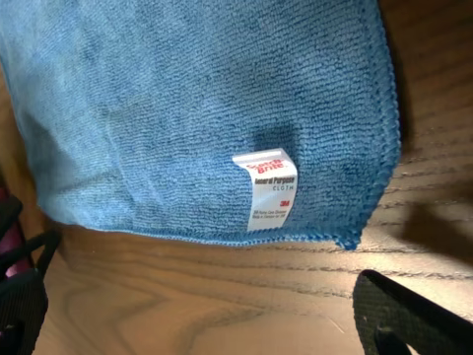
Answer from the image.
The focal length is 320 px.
**Question:** how far to strafe and how far to raise or lower to aim at the blue cloth at pixel [162, 85]
**Answer:** left 1.7 centimeters; up 4.6 centimeters

**Question:** How far do the fingertips need to slide left or right to match up with the white tag at pixel [269, 166]?
**Answer:** right 2.8 centimeters

**Question:** How far forward until the jaws are level with the blue cloth at pixel [162, 85]?
**Answer:** 9.1 centimeters

**Question:** How much farther forward along the gripper's axis is the white tag at pixel [269, 166] than the fingertips?
**Answer:** 3.9 centimeters

